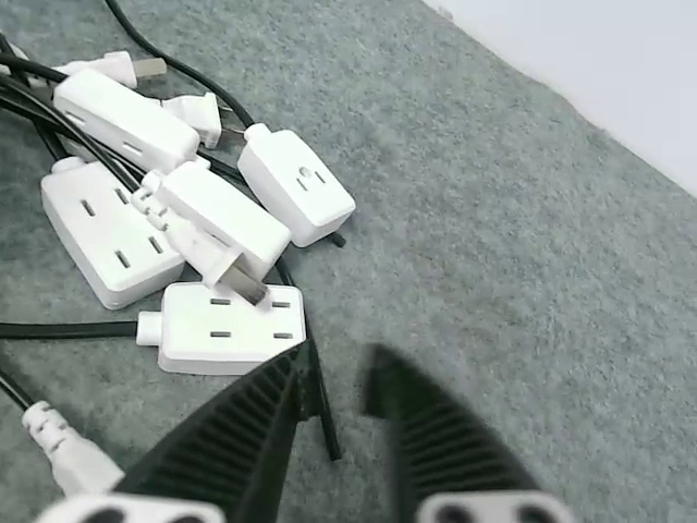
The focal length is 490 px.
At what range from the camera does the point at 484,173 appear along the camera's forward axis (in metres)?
0.289

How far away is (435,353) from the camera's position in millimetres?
218

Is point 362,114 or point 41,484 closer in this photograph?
point 41,484

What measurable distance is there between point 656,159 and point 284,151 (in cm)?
31.9

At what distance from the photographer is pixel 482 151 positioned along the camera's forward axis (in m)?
0.298

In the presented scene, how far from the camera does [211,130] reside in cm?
20.1

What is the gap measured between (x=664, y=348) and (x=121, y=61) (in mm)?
318

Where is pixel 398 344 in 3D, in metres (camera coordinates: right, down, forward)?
(0.017, 0.036, 0.212)

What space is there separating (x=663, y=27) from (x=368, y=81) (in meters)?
0.207

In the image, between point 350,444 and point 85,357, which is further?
point 350,444

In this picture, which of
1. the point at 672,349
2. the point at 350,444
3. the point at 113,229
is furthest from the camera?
the point at 672,349

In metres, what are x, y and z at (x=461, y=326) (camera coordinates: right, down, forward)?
(0.048, 0.030, 0.232)

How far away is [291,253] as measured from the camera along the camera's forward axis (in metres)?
0.208

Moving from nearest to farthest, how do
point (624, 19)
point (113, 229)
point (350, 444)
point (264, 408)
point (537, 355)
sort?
point (264, 408) → point (113, 229) → point (350, 444) → point (537, 355) → point (624, 19)

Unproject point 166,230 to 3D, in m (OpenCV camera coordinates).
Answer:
(-0.066, -0.011, 0.167)

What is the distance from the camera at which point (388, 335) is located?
0.212m

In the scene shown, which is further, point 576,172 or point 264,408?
point 576,172

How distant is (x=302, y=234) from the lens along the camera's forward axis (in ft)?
0.646

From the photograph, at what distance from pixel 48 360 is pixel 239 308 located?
0.059 m

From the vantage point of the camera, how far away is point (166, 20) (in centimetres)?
23.2

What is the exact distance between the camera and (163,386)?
0.165m

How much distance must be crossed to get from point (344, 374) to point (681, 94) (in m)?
0.320

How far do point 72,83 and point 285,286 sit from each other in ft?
0.335
